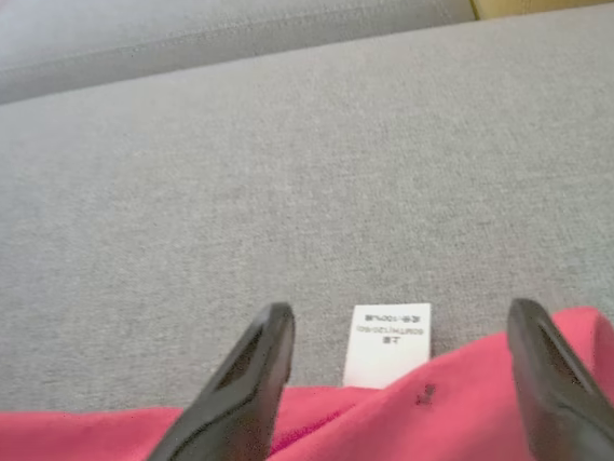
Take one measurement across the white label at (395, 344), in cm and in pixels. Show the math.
Real span: about 2.7 cm
Opposite edges: (348, 343), (431, 346)
Span in the image = sqrt((431 - 348)^2 + (346 - 343)^2) = 83 px
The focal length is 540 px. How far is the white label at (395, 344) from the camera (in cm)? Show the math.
Depth = focal length * real span / span in the image = 540 * 2.7 / 83 = 17.6 cm
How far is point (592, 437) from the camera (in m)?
0.073
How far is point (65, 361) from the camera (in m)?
0.186
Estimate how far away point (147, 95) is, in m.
0.320
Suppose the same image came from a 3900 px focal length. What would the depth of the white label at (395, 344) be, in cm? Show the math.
Depth = focal length * real span / span in the image = 3900 * 2.7 / 83 = 126.9 cm
